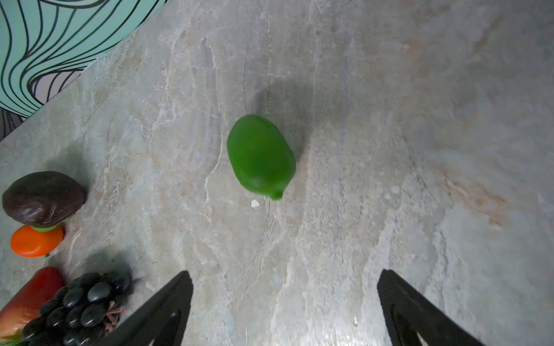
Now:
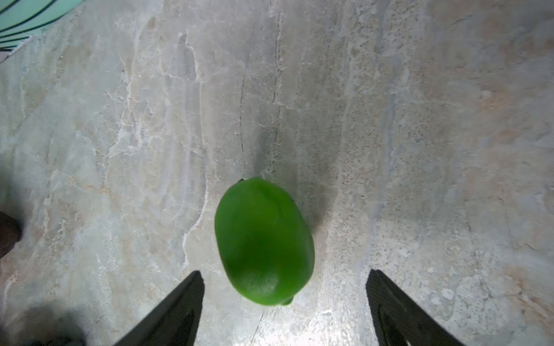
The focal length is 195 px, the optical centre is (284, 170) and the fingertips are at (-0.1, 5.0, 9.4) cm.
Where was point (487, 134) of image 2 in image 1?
[410, 73]
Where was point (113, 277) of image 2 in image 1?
[153, 220]
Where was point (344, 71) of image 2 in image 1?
[312, 46]
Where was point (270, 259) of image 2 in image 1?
[267, 162]
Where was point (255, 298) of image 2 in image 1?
[259, 189]
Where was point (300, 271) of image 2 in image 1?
[287, 168]
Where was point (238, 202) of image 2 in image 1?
[243, 129]
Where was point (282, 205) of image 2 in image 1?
[270, 127]
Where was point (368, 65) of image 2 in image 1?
[328, 40]
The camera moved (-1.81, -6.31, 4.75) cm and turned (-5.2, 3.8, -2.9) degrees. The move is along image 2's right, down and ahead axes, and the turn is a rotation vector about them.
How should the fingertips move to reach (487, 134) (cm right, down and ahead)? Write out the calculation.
In image 1: (410, 73)
Lens distortion: small
Without the rotation = (410, 73) rotated by (5.2, -3.8, 2.9) degrees = (403, 61)
Disparity in x = 403 − 487 = -84 px
Pixels from centre = 403 − 284 = 119 px
Depth = (focal length × move right − pixels from centre × move ahead) ÷ disparity = (195 × (-1.81) − 119 × 4.75) ÷ (-84) = (-352.95 − 565.25) ÷ (-84) = -918.2 ÷ (-84) = 10.9 cm
Right of the camera = (x − centre x) × depth ÷ focal length = (487 − 284) × 10.9 ÷ 195 = 11.3 cm
Down from the camera = (y − centre y) × depth ÷ focal length = (134 − 170) × 10.9 ÷ 195 = -2.0 cm
Offset = (right, down, depth) − fingertips = (11.3, -2.0, 10.9) − (-0.1, 5.0, 9.4) = (11.4, -7.0, 1.5) cm
Is that point where the fingertips would close? no
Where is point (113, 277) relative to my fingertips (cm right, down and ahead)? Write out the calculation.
In image 1: (153, 220)
Lens distortion: small
Without the rotation = (153, 220) rotated by (5.2, -3.8, 2.9) degrees = (134, 196)
Disparity in y = 196 − 277 = -81 px
Pixels from centre = 196 − 170 = 26 px
Depth = (focal length × move down − pixels from centre × move ahead) ÷ disparity = (195 × (-6.31) − 26 × 4.75) ÷ (-81) = (-1230.45 − 123.5) ÷ (-81) = -1353.95 ÷ (-81) = 16.7 cm
Right of the camera ≈ -14.7 cm
Down from the camera ≈ 8.6 cm
Offset = (right, down, depth) − fingertips = (-14.7, 8.6, 16.7) − (-0.1, 5.0, 9.4) = (-14.6, 3.6, 7.3) cm
Is that point where the fingertips would close? no
